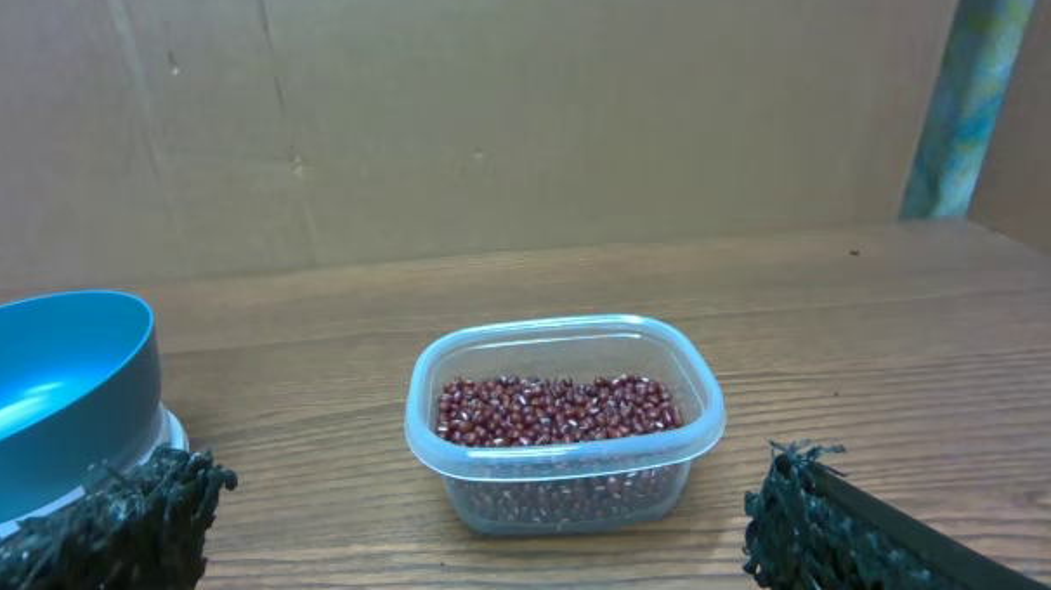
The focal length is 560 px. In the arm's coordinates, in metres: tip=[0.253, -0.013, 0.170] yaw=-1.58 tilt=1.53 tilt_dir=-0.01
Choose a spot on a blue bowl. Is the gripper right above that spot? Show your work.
Blue bowl: pixel (51, 365)
Spot straight below the gripper: below the image
Error right in the image ≈ -0.303 m
Error up in the image ≈ 0.231 m
Image right, in the arm's axes = (cos(yaw), sin(yaw)) = (cos(-1.58), sin(-1.58)) = (-0.009, -1.000)
Image up, in the arm's axes = (-sin(yaw), cos(yaw)) = (1.000, -0.009)
Move = error right × image right + error up × image up = -0.303 × (-0.009, -1.000) + 0.231 × (1.000, -0.009) = (0.234, 0.301) m
New position = tip + move = (0.253, -0.013) + (0.234, 0.301) = (0.487, 0.288) m
Length of the move = √(0.234² + 0.301²) = 0.381 m
Lined up (within 0.02 m)? 0.381 ≥ 0.02, so no
